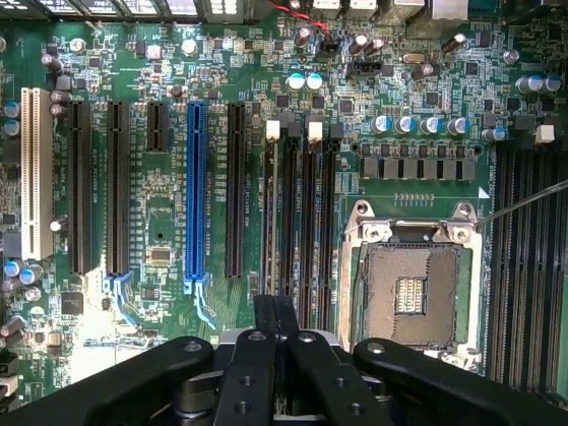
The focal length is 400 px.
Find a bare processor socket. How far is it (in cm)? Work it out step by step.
Location: (411, 289)
Edge pixels: (342, 280), (480, 284)
Apparent size = √((480 − 342)² + (284 − 280)²) = 138 px
Real size ≈ 7.6 cm
Distance = focal length × real size / apparent size = 400 × 7.6 / 138 = 22.0 cm
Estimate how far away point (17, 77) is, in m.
0.208
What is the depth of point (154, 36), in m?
0.208
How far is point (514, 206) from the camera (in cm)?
18.3
